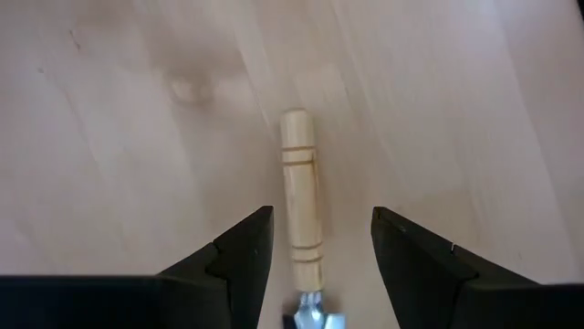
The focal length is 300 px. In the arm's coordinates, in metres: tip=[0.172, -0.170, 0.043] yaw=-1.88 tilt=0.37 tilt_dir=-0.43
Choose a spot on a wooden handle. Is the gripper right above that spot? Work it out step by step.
Wooden handle: at (298, 153)
Where the gripper would land: (310, 204)
Error right in the image ≈ -0.007 m
Error up in the image ≈ 0.027 m
Image right, in the arm's axes = (cos(yaw), sin(yaw)) = (cos(-1.88), sin(-1.88)) = (-0.304, -0.953)
Image up, in the arm's axes = (-sin(yaw), cos(yaw)) = (0.953, -0.304)
Move = error right × image right + error up × image up = -0.007 × (-0.304, -0.953) + 0.027 × (0.953, -0.304) = (0.028, -0.002) m
Goal = tip + move = (0.172, -0.170) + (0.028, -0.002) = (0.200, -0.172) m
Length of the move = √(0.028² + (-0.002)²) = 0.028 m
Lined up (within 0.02 m)? 0.028 ≥ 0.02, so no
